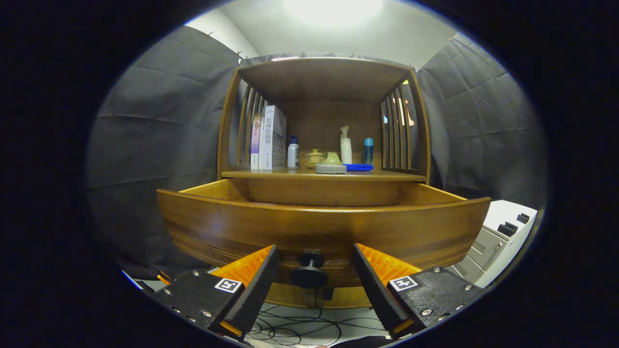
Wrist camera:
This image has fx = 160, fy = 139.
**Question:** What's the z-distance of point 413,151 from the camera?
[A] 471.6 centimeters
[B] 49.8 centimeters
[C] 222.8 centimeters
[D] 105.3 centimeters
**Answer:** D

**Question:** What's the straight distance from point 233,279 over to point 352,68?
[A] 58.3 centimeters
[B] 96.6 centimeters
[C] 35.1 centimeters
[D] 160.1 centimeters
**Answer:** A

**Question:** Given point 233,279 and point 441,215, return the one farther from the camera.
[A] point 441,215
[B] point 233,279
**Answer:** A

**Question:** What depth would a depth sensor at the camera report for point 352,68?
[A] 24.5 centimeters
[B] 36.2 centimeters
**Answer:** B

